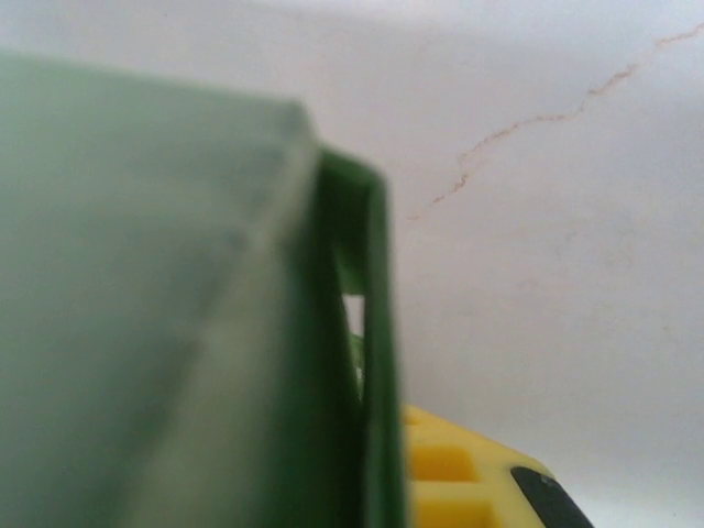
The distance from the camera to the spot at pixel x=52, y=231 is 13.8 centimeters.
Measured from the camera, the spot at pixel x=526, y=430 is 12.6 centimeters away.
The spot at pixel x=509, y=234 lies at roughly 13.3 centimeters from the camera.
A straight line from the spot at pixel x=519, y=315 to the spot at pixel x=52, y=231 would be 15.0 centimeters long.
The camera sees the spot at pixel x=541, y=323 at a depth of 12.9 centimeters.
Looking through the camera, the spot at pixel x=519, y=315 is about 13.0 centimeters away.
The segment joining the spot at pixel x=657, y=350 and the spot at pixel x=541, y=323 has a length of 3.4 centimeters.
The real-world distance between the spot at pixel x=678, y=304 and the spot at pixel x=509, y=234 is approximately 5.3 centimeters.
